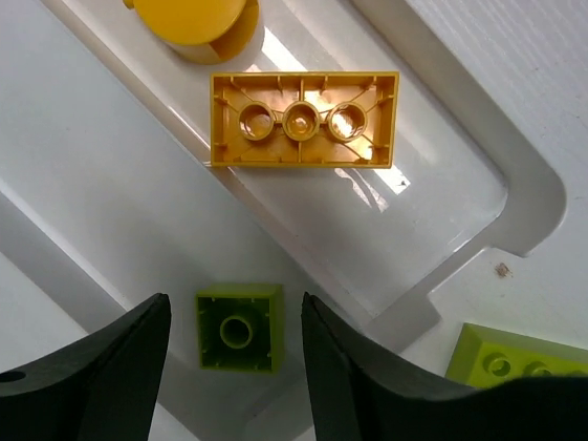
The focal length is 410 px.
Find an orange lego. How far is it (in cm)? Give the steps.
Pixel: (302, 119)
Opposite edges: (212, 120), (394, 120)
Apparent size = 394 − 212 = 182 px
True size ≈ 6.2 cm
Distance from the camera = focal length × true size / apparent size = 410 × 6.2 / 182 = 14.0 cm
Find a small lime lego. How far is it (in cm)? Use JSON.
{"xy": [240, 326], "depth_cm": 16.7}
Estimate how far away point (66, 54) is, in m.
0.16
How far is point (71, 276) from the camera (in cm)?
18.8
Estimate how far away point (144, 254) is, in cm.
18.2
